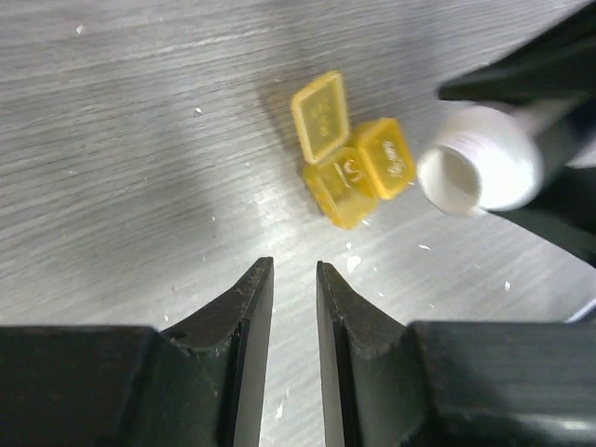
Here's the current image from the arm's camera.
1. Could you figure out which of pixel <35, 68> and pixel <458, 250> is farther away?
pixel <458, 250>
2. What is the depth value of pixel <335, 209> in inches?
7.8 inches
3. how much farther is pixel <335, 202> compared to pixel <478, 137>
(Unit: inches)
1.8 inches
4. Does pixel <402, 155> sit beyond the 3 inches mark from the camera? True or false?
true
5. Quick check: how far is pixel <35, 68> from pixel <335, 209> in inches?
5.7 inches
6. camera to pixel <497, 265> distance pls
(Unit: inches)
12.4 inches
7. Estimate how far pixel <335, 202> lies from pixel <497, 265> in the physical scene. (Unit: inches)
7.9 inches
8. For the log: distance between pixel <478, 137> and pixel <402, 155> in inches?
2.3 inches
